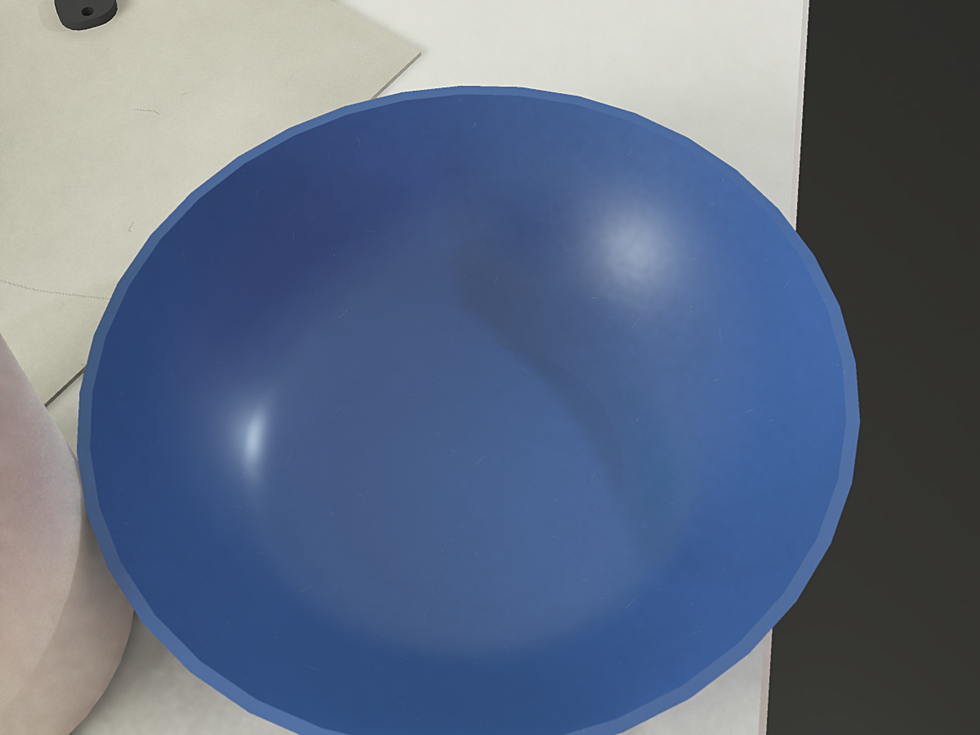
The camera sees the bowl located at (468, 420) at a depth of 38 centimeters.
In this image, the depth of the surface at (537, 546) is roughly 36 centimeters.
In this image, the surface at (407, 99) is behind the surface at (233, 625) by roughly 5 centimeters.
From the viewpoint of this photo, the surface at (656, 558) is 35 centimeters away.
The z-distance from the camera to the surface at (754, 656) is 35 centimeters.
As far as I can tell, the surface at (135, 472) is 34 centimeters from the camera.
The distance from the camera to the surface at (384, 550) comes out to 36 centimeters.
